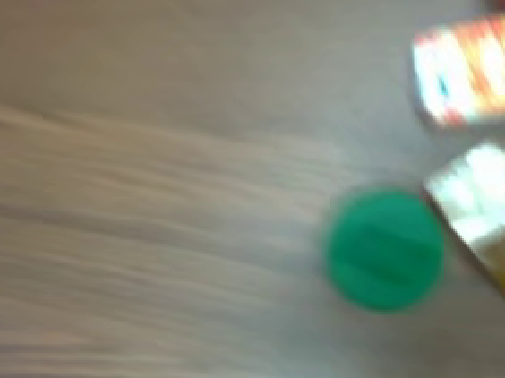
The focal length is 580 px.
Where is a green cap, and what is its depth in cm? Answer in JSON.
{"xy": [385, 239], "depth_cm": 31.8}
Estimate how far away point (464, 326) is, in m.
0.387
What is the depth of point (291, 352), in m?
0.411
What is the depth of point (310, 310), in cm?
40.8
